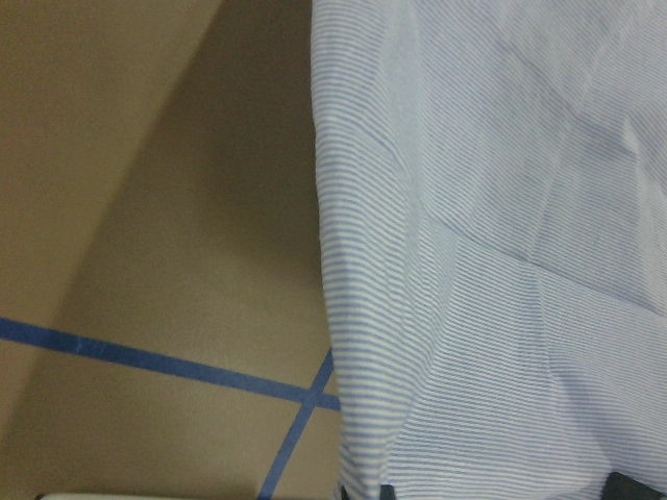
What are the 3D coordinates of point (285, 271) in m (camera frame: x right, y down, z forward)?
(-0.027, 0.010, 0.263)

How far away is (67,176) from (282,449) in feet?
0.656

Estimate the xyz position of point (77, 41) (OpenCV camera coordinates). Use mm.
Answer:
(-102, -85, 193)

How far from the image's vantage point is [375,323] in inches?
6.69

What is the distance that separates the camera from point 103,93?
0.661 feet

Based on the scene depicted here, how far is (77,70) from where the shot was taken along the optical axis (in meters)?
0.195

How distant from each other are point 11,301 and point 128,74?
0.110 m

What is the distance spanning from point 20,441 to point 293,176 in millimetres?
182

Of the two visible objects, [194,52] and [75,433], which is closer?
[194,52]

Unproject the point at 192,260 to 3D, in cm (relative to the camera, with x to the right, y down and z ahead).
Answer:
(-6.9, 0.4, 23.7)

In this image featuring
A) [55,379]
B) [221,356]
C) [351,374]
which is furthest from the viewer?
[221,356]

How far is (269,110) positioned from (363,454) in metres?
0.160

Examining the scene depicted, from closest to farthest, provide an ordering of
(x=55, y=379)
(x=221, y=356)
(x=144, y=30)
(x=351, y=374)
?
(x=351, y=374), (x=144, y=30), (x=55, y=379), (x=221, y=356)

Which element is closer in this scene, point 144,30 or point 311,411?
point 144,30

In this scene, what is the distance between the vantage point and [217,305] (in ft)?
0.824

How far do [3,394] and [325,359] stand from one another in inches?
6.46

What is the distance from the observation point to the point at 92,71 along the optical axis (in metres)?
0.198

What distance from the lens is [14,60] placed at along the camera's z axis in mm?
185

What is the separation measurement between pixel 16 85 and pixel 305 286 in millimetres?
161

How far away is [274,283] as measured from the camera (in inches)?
10.33

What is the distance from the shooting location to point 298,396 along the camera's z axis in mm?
295

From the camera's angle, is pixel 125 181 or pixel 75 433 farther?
pixel 75 433

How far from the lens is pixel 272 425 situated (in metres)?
0.292
